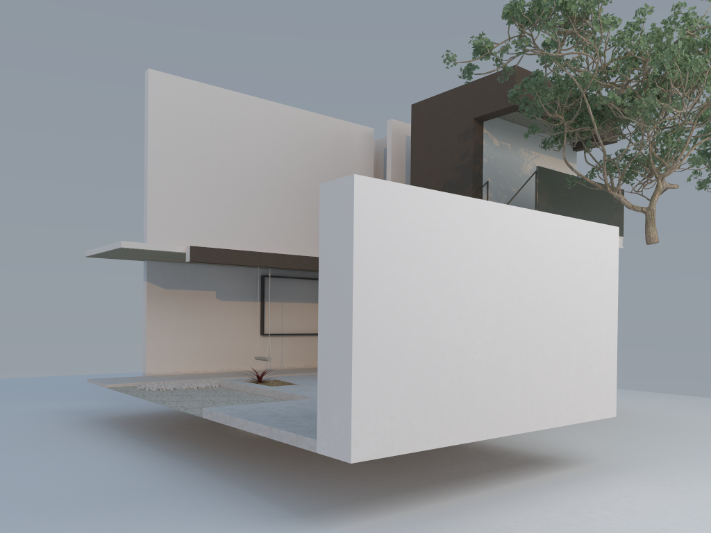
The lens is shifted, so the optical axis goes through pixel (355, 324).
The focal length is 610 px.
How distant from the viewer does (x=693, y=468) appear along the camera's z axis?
7.68 meters

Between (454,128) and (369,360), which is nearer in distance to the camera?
(369,360)

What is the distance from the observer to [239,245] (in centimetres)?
1278

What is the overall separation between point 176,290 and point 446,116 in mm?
6468

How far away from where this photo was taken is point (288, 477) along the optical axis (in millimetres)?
7022

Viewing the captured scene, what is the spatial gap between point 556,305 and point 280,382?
4791 mm

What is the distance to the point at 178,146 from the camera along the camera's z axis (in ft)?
39.1

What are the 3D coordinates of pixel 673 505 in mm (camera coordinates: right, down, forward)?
(3166, 1803, 6096)

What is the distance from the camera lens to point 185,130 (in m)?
12.0

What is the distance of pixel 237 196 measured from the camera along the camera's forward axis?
12.7m

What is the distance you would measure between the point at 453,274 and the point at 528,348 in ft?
4.51

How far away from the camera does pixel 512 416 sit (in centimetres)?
633

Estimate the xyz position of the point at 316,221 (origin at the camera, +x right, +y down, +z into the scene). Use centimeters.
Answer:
(-90, -234, 1399)

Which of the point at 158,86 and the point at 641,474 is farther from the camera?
the point at 158,86

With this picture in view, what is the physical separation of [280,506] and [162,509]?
3.62ft

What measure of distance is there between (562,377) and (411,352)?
2366 millimetres

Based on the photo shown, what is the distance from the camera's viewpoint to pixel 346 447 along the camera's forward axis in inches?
199

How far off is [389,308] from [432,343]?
0.62 m

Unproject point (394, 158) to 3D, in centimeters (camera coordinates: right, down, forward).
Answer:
(92, -389, 1436)

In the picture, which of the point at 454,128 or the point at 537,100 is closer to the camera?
the point at 537,100

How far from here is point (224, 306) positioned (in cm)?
1259

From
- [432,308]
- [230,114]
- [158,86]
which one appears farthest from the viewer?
[230,114]

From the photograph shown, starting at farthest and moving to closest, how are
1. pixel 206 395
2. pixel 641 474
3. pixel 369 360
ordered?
pixel 206 395, pixel 641 474, pixel 369 360
